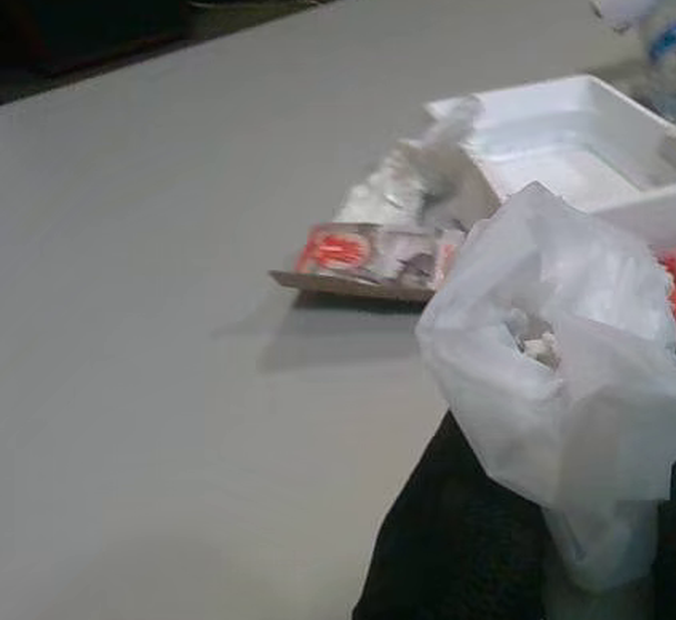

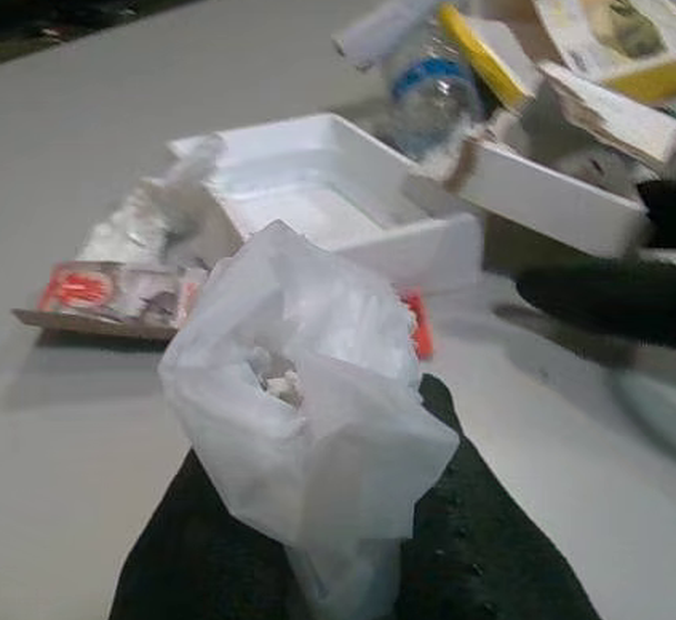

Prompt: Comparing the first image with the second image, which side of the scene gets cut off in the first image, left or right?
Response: Right

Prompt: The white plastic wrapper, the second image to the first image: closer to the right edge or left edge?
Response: Right edge

